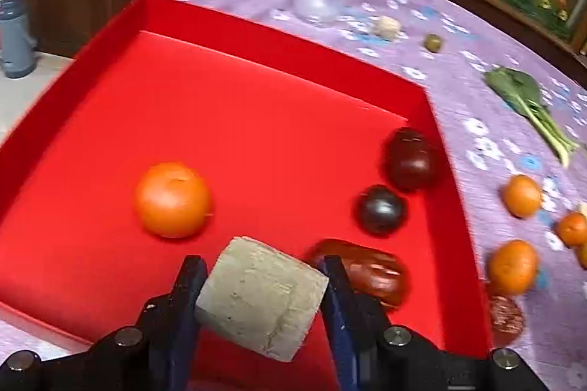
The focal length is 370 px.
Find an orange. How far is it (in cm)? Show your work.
Pixel: (172, 199)
Endpoints: (140, 181), (205, 222)
Span in the image = √((205 − 140)² + (222 − 181)²) = 77 px
Real span ≈ 3.3 cm
Depth = focal length × real span / span in the image = 370 × 3.3 / 77 = 15.9 cm
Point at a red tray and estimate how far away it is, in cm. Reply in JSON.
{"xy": [282, 120], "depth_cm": 24.1}
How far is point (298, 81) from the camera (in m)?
0.278
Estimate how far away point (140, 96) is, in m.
0.218
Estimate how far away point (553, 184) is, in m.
0.295
